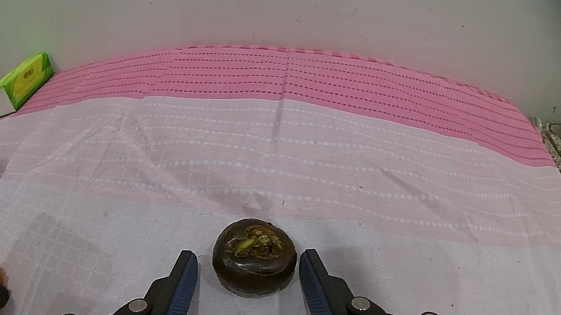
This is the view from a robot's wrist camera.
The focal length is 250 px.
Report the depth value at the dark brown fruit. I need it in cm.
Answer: 11 cm
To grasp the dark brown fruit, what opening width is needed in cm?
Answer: 4 cm
